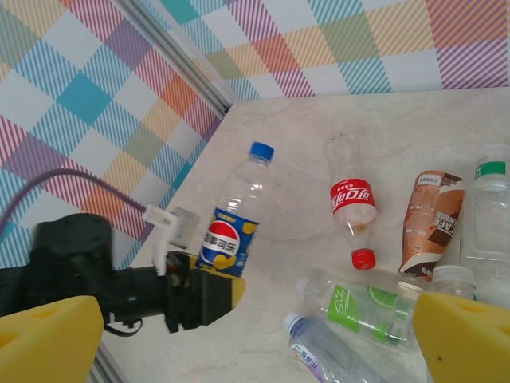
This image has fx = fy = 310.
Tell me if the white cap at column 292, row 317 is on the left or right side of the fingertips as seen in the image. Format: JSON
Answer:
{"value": "right"}
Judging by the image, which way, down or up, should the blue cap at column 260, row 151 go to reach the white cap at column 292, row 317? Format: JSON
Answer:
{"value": "down"}
